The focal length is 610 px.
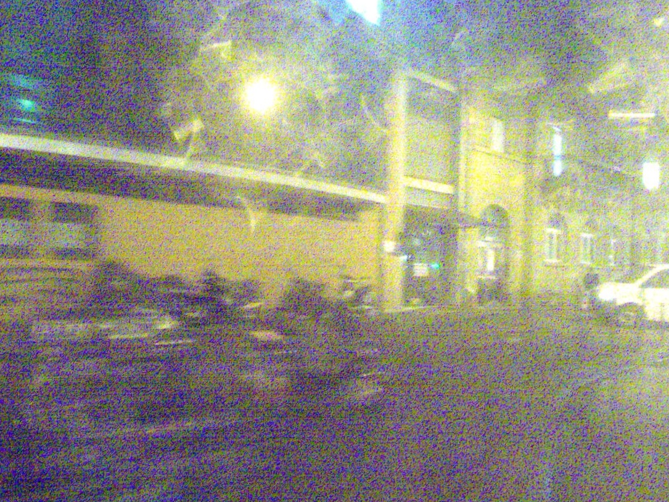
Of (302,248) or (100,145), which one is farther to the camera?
(302,248)

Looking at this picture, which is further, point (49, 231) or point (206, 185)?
point (206, 185)

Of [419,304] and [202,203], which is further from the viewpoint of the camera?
[419,304]

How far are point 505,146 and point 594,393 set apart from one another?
16037mm

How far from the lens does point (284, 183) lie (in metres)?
14.2

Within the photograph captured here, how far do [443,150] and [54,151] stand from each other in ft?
45.2

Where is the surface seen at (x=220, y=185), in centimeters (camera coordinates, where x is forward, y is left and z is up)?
(1369, 258, 142)

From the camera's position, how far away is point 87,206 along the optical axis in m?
11.4

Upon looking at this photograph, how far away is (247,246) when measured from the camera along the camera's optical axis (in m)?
14.3

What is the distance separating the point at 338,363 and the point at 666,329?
1528 cm

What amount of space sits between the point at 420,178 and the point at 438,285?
11.2ft

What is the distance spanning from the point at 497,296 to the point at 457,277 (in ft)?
10.3

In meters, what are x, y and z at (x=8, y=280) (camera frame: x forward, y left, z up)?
(10.15, 5.77, -0.50)

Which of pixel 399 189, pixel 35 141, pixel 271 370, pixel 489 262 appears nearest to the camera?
pixel 271 370

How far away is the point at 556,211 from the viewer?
83.8ft

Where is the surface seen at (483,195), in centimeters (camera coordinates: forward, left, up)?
(2211, -499, 180)

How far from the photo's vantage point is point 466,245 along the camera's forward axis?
69.7 ft

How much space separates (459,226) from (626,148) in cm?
1505

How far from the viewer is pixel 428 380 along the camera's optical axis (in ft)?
26.5

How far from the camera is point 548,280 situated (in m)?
24.9

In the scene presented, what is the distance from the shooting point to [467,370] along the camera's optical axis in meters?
9.20

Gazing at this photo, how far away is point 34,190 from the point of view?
10521 mm

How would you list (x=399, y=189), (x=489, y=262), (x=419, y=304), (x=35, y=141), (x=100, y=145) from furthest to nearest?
(x=489, y=262) > (x=419, y=304) > (x=399, y=189) > (x=100, y=145) > (x=35, y=141)
